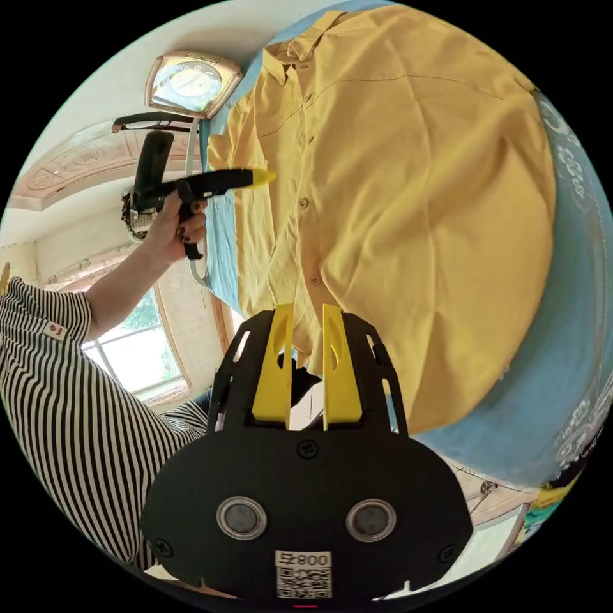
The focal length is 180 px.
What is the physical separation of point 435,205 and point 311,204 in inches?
5.70

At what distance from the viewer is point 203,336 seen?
313.1cm

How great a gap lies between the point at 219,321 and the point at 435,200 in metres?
3.483

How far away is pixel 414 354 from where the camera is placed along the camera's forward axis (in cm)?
16.2

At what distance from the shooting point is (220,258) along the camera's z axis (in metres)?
0.560

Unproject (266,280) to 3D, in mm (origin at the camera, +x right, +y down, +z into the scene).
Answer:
(-77, -62, 324)

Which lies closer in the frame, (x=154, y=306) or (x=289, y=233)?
(x=289, y=233)

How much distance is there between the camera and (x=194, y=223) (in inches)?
7.07

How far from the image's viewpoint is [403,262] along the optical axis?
0.496 feet

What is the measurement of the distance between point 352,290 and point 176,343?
3712 mm

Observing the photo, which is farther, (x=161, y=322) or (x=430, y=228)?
(x=161, y=322)

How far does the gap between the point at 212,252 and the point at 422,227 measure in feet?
2.278

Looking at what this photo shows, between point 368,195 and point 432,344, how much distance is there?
15.9 centimetres

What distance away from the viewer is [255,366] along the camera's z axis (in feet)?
0.251

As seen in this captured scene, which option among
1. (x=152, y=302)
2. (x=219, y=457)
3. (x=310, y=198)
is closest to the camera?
(x=219, y=457)

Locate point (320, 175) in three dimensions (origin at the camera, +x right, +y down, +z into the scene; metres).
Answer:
(0.015, -0.167, 0.181)

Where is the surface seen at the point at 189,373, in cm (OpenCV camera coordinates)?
(-247.7, 126.2, 315.2)

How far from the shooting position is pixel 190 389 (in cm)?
319.1

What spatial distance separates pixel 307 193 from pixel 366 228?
10.0 cm

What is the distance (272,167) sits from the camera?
0.796 feet

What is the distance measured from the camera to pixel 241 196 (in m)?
0.349

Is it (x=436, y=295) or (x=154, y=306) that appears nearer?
(x=436, y=295)

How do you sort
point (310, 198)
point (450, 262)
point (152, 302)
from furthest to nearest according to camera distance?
point (152, 302), point (310, 198), point (450, 262)
